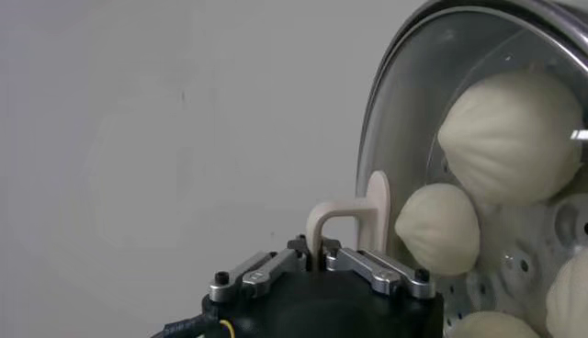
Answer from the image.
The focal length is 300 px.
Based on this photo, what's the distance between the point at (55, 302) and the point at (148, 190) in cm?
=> about 25.4 cm
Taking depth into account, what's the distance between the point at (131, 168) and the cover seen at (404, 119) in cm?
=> about 42.6 cm
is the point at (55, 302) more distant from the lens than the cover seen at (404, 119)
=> yes
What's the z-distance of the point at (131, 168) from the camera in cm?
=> about 49.1 cm
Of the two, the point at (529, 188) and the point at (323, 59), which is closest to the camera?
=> the point at (529, 188)
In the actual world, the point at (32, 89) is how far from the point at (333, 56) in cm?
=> about 48.0 cm
